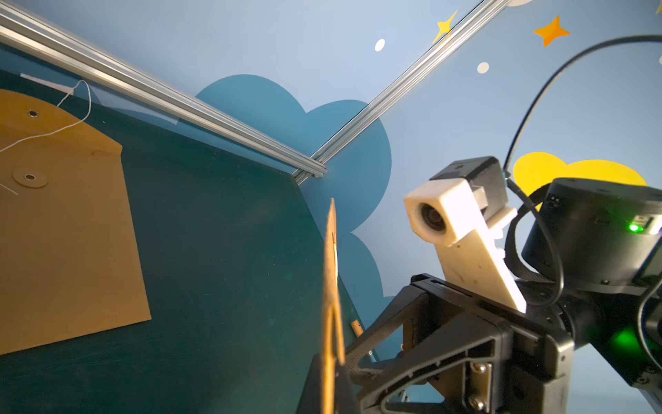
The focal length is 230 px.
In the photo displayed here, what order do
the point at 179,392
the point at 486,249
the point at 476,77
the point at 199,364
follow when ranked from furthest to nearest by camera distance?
the point at 476,77
the point at 199,364
the point at 179,392
the point at 486,249

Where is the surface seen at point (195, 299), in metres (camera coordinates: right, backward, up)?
(-0.184, -0.324, -0.097)

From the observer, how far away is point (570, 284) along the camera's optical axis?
15.0cm

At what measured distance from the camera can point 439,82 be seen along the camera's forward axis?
0.614 metres

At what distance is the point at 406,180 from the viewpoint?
65.2 centimetres

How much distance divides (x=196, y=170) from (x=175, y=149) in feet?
0.151

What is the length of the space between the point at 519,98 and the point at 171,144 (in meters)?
0.754

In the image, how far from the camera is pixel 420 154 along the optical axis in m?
0.635

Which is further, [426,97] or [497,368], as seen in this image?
[426,97]

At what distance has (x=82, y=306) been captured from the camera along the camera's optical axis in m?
0.231

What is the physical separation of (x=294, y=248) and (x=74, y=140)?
402 millimetres

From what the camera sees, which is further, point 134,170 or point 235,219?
point 235,219

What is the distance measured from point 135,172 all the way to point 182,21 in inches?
8.48

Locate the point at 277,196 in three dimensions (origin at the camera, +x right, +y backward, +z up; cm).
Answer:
(-13.3, -62.4, 7.2)

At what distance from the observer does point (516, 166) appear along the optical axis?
0.541 m

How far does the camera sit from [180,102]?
0.391 metres

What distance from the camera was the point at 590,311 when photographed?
0.481 ft
